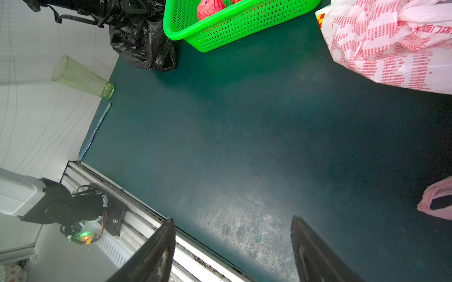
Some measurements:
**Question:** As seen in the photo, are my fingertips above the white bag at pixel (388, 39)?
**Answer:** no

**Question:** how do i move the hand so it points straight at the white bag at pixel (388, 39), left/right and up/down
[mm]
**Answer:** right: 200 and up: 104

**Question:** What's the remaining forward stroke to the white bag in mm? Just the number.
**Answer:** 170

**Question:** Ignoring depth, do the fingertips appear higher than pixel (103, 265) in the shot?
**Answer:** yes

